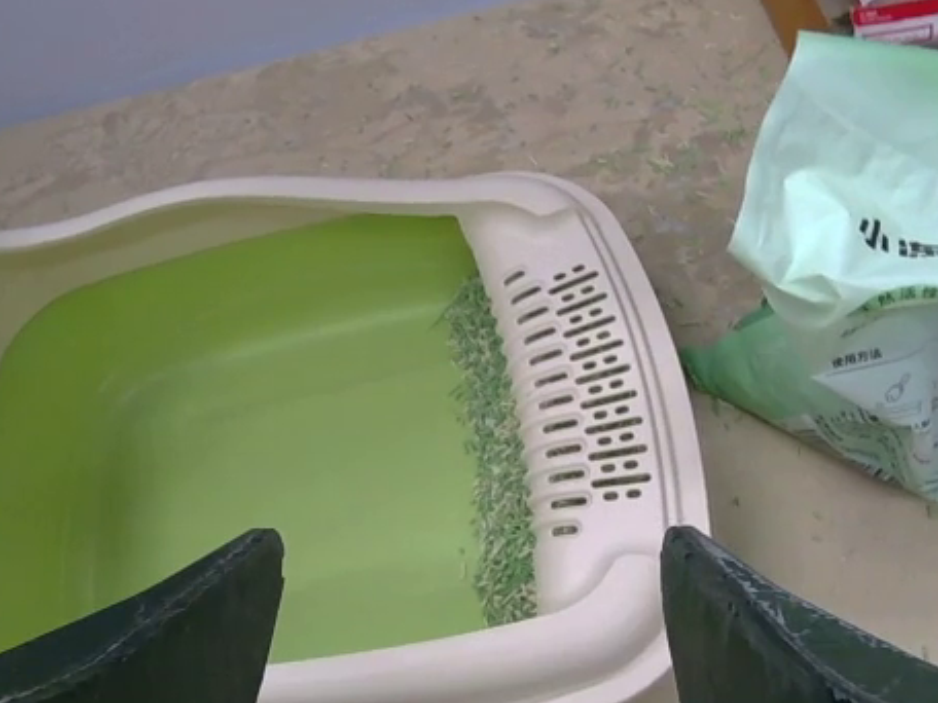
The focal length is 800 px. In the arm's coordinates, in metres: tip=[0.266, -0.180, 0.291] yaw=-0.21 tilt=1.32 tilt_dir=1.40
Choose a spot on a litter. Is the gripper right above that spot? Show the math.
Litter: at (488, 445)
Where the gripper would land: (556, 691)
Offset right in the image ≈ -0.042 m
Offset up in the image ≈ 0.142 m
Image right, in the arm's axes = (cos(yaw), sin(yaw)) = (cos(-0.21), sin(-0.21)) = (0.978, -0.208)
Image up, in the arm's axes = (-sin(yaw), cos(yaw)) = (0.208, 0.978)
Move = offset right · image right + offset up · image up = -0.042 · (0.978, -0.208) + 0.142 · (0.208, 0.978) = (-0.012, 0.148) m
New position = tip + move = (0.266, -0.180) + (-0.012, 0.148) = (0.254, -0.032) m
Distance to move = √((-0.012)² + 0.148²) = 0.148 m
Lined up (within 0.02 m)? 0.148 ≥ 0.02, so no
